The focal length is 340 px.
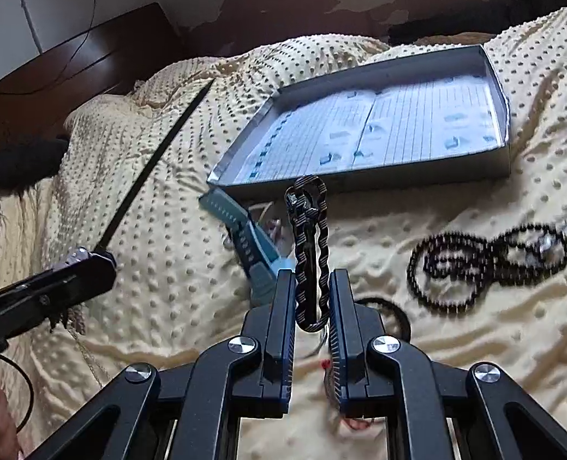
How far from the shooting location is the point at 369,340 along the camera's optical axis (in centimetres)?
7.5

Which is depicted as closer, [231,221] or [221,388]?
[221,388]

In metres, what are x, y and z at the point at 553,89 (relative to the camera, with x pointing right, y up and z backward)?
(0.310, 0.154, -0.267)

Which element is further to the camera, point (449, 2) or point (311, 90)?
point (449, 2)

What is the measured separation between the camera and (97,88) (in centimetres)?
117.4

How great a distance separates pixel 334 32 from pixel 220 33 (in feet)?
1.913

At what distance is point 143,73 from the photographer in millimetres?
1337

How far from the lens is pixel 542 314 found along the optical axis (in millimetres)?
145

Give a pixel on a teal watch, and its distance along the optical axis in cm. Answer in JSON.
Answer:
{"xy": [250, 242], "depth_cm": 25.8}

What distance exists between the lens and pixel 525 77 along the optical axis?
0.292 metres

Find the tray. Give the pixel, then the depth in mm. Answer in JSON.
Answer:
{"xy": [359, 179], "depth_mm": 300}

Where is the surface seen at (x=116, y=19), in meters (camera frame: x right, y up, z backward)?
(-0.793, 0.932, -1.178)

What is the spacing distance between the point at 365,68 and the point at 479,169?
288mm

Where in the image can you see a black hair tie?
[386, 307]

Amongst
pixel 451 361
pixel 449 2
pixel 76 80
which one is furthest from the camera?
pixel 76 80

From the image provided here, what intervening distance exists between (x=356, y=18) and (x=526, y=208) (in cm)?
116.8

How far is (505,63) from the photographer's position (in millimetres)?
330

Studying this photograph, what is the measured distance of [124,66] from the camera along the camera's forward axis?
125.7 cm

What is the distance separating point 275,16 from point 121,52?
0.716 m

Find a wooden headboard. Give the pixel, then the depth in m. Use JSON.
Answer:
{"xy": [86, 56], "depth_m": 1.110}

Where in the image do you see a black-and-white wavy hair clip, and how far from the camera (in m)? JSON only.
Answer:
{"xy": [311, 242], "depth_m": 0.124}

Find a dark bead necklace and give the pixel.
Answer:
[484,261]

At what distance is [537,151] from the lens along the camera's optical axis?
0.239 m
